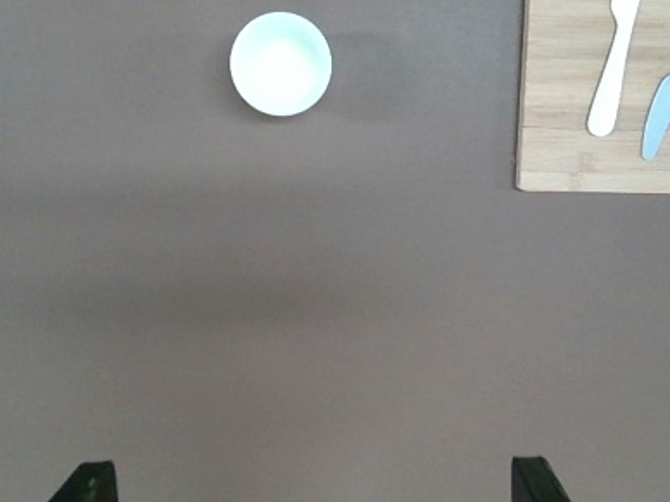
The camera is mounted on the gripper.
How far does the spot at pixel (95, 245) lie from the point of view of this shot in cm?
61.7 cm

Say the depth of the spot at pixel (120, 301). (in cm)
62.7 cm

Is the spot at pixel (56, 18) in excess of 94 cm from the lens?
no

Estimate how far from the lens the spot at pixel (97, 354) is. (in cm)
64.0 cm

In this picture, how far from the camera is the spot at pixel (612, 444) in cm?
63.7 cm

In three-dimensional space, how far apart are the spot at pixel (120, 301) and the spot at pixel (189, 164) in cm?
14.4 cm

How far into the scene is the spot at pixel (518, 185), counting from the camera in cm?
57.8 cm

